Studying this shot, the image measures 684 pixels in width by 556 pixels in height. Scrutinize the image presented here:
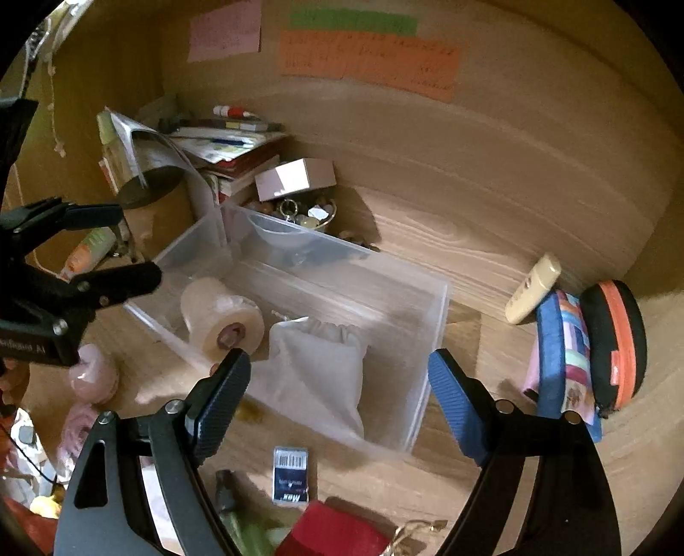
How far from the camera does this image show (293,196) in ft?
0.964

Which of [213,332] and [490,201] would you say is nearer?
[213,332]

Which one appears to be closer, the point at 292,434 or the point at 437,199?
the point at 292,434

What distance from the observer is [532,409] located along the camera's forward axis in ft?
0.692

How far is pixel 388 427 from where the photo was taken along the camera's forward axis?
204 millimetres

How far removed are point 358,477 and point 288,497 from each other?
2.31 inches

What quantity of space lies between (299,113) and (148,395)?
0.359 meters

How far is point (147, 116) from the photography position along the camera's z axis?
9.96 inches

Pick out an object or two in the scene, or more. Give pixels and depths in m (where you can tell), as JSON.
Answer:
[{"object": "white box", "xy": [295, 177], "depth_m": 0.263}, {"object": "lotion bottle", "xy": [532, 288], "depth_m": 0.244}, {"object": "small card packet", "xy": [290, 475], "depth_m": 0.164}, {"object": "clear plastic bin", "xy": [436, 315]}, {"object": "white drawstring pouch", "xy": [325, 364], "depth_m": 0.184}]

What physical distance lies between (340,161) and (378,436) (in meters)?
0.303

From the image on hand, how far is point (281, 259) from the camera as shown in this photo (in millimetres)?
300

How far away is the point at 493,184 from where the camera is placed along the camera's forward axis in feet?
0.786

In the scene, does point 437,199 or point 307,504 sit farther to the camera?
point 437,199

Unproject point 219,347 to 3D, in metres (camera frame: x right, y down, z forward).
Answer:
(-0.093, 0.049, 0.190)

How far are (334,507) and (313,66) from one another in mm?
432

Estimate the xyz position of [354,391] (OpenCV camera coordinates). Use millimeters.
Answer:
(12, 76, 178)

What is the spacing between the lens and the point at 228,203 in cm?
27.0

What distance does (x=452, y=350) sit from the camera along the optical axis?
26.1cm
